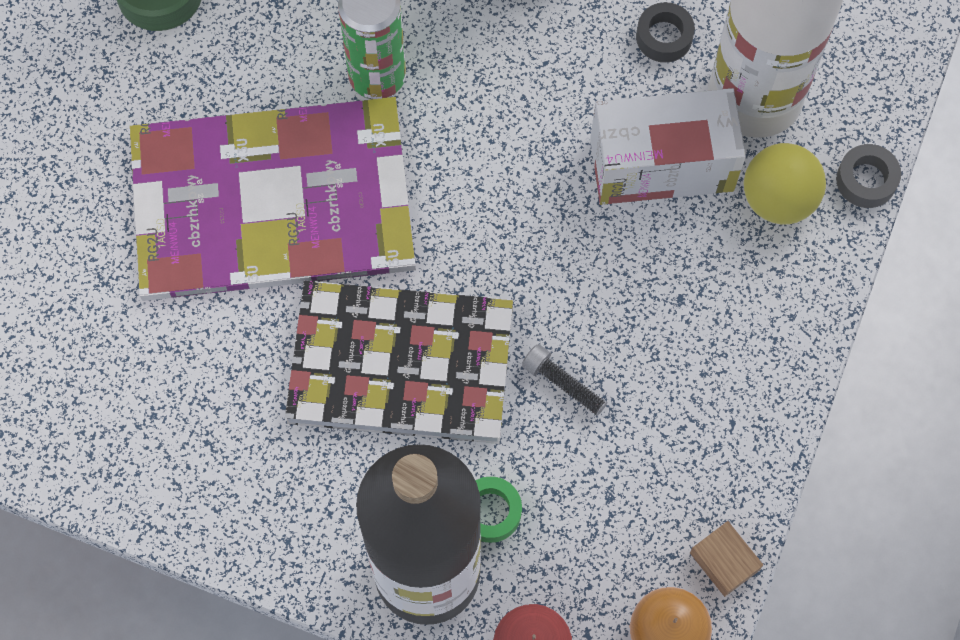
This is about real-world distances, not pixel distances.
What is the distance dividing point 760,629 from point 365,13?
3.210ft

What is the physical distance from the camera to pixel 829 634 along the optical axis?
210.8 centimetres

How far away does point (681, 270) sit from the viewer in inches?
61.42

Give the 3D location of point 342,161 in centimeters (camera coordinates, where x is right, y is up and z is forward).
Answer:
(-12.3, 14.1, 158.1)

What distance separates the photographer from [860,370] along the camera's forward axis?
2.220 meters

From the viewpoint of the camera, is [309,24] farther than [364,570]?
Yes

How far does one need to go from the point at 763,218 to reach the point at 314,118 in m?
0.410

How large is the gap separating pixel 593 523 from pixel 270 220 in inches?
15.30

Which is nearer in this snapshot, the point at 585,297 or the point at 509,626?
the point at 509,626

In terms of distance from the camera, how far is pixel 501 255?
1565mm

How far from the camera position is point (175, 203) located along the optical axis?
5.142 feet

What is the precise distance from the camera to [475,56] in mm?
1632

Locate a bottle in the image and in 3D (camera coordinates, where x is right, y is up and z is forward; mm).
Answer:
(422,532), at (-39, -145, 1212)

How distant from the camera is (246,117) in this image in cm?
159.6

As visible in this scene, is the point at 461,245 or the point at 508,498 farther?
the point at 461,245

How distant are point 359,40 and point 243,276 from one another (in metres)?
0.228

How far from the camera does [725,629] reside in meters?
1.453

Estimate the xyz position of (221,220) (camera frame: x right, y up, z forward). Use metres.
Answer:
(-0.228, 0.088, 1.562)
